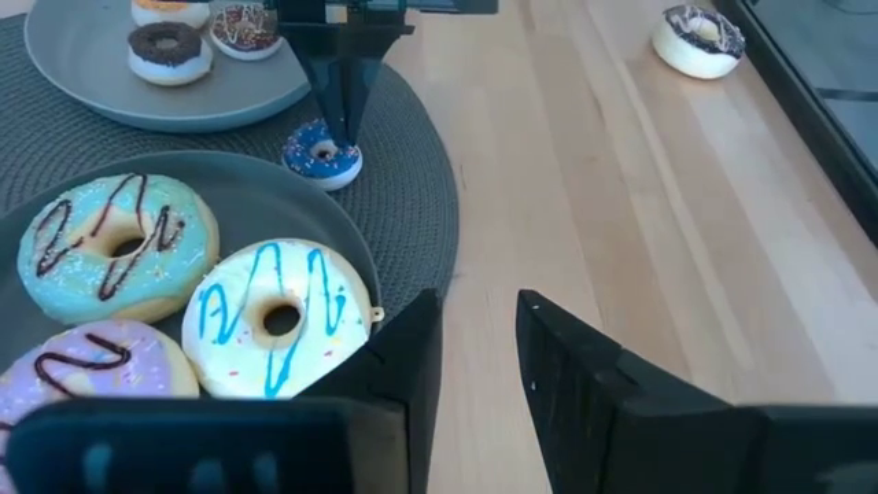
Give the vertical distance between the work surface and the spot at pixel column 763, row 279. 0.0 cm
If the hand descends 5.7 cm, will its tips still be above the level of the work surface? Yes
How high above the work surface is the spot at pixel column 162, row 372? 4.6 cm
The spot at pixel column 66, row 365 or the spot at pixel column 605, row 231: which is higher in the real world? The spot at pixel column 66, row 365
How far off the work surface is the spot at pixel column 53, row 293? 3.3 cm
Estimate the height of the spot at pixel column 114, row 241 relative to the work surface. 2.4 cm
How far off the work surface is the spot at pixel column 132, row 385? 4.8 cm
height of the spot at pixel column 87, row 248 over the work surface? 3.2 cm
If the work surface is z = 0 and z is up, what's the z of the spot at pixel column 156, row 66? 2.2 cm
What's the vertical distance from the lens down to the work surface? 22.8 cm
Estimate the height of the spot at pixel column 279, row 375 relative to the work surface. 3.7 cm
